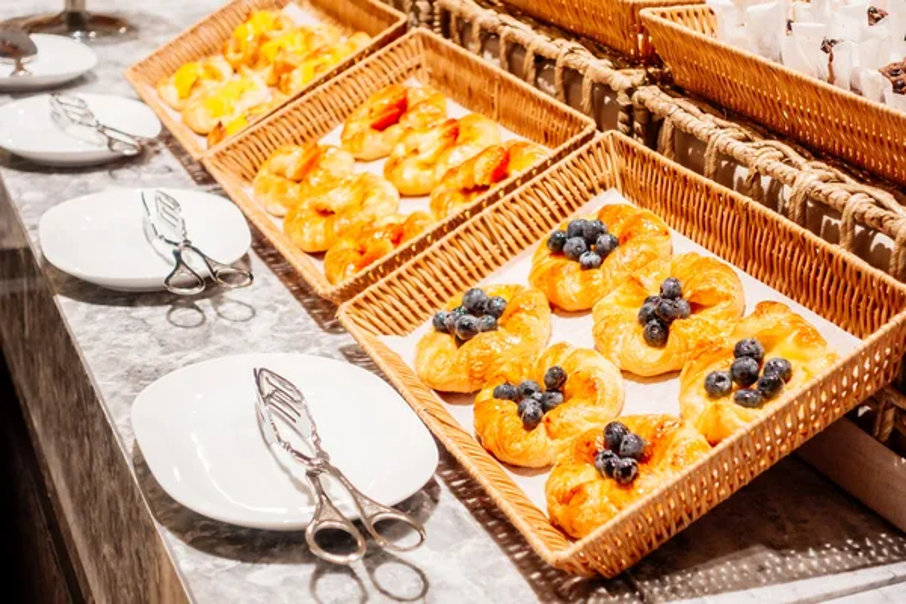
Operator: How long is the oval white plate at x=240, y=459 at its longest point (cm)?
Robot: 20.3
Operator: How far does the fruit filled pastry at x=618, y=468 extend at its longest (cm)?
Robot: 10.6
Operator: How far is it from the silver serving tong at x=320, y=468 over to the wicker basket at x=355, y=92 (cm)?
Robot: 67.4
Operator: From the camera's point of view, which is nearer: the wicker basket at x=355, y=92 or the fruit filled pastry at x=618, y=468?
Robot: fruit filled pastry
